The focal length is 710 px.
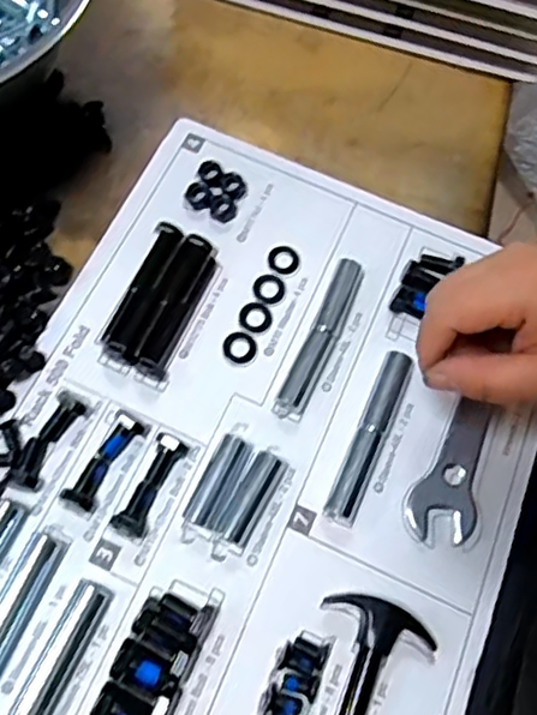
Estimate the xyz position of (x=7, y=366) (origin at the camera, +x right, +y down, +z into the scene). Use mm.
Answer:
(-140, 4, 388)

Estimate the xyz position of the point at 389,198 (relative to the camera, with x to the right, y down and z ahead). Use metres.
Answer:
(0.079, -0.103, 0.448)

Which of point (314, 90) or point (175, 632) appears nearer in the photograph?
point (175, 632)

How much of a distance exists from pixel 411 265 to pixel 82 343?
19.9 centimetres

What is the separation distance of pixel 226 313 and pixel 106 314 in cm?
7.0

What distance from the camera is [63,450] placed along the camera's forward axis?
39.2 cm

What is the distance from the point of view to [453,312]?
321 mm

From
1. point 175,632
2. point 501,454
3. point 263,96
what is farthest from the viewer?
point 263,96

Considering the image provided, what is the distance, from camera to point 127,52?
483 mm

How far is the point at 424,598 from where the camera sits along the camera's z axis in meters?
0.375

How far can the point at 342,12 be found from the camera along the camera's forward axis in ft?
1.582

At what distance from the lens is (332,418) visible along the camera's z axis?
1.325 ft

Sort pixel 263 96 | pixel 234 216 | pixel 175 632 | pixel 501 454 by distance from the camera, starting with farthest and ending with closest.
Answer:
pixel 263 96 > pixel 234 216 > pixel 501 454 > pixel 175 632

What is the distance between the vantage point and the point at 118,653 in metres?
0.354

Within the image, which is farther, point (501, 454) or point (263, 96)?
point (263, 96)

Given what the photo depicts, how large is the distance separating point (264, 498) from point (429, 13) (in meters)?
0.338

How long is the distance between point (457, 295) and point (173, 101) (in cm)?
26.2

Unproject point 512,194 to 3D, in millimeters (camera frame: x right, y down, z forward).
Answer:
(452, -301, 1272)

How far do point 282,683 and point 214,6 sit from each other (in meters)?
0.436

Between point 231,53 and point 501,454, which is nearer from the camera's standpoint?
point 501,454

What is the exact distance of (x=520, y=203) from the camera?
4.176 feet

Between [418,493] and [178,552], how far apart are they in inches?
5.05

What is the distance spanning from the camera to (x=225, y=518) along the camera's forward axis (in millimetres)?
383
